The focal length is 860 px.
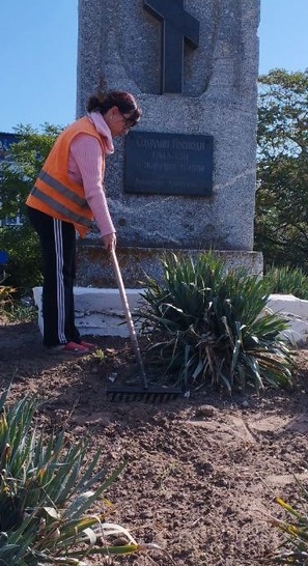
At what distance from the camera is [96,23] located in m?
6.73

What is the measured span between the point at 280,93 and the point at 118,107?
526 inches

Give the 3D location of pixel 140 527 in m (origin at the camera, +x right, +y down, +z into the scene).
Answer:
(-0.05, 0.91, 3.29)

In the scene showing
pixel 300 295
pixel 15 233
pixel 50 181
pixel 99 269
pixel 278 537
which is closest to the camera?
pixel 278 537

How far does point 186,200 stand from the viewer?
6.90 m

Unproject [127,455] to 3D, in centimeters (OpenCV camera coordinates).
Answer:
(-12, 79, 398)

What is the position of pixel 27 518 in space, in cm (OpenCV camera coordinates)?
(-38, 70, 260)

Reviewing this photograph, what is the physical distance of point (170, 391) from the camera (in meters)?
4.77

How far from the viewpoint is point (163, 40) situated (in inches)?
267

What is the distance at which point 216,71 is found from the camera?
6988 mm

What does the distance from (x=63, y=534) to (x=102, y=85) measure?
4.72 meters

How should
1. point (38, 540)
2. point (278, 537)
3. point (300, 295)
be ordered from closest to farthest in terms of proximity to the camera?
point (38, 540) → point (278, 537) → point (300, 295)

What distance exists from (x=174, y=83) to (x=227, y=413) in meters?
3.12

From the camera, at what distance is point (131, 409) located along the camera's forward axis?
457 centimetres

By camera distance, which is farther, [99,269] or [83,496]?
[99,269]

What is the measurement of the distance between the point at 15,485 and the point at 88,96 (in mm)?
4515

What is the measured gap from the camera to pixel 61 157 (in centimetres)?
540

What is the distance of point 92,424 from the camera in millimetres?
4322

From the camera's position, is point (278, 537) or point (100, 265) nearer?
point (278, 537)

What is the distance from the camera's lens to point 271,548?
125 inches

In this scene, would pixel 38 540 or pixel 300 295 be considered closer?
pixel 38 540

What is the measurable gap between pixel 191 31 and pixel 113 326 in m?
2.51

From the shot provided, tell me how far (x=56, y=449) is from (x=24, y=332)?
3695 millimetres
